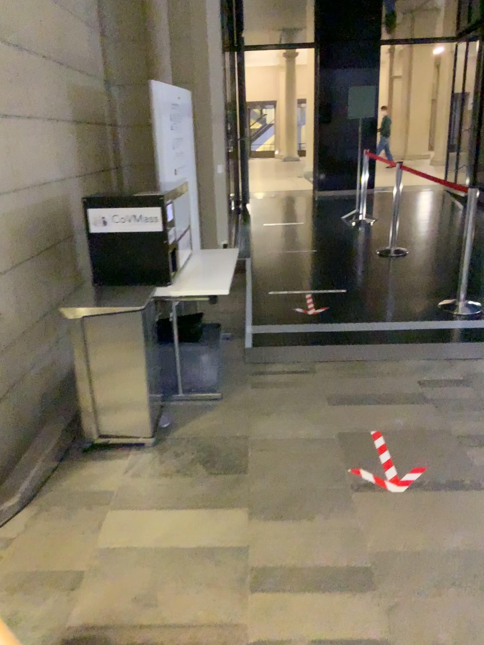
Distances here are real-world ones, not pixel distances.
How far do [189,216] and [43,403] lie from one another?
2202 mm

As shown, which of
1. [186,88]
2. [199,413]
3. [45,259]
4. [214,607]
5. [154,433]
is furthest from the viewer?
[186,88]

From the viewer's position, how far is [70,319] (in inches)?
102

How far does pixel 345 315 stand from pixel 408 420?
164cm

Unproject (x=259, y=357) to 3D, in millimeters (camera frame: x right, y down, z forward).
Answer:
(133, 301, 3822)

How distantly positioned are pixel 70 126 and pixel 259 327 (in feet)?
6.68

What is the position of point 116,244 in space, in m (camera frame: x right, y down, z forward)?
(-0.71, -0.40, 3.06)

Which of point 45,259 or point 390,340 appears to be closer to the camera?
point 45,259

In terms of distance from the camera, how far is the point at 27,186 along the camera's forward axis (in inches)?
121

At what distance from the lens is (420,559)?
1.98 m

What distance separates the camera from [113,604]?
71.9 inches

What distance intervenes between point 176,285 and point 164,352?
0.50 meters

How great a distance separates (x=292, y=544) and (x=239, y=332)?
7.64 feet

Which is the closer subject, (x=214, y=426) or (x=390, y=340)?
(x=214, y=426)

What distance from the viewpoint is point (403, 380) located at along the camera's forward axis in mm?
3400

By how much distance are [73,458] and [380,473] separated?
150 cm

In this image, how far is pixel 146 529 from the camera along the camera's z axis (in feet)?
7.14

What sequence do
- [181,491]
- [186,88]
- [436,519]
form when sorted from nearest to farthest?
[436,519] → [181,491] → [186,88]

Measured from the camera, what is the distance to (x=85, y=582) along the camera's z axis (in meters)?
1.92

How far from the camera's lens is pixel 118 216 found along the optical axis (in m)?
3.00

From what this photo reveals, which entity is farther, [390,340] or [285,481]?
[390,340]

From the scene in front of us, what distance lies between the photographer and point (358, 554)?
201 cm

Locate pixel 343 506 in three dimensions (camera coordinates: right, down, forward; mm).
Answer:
(429, 805, 2271)
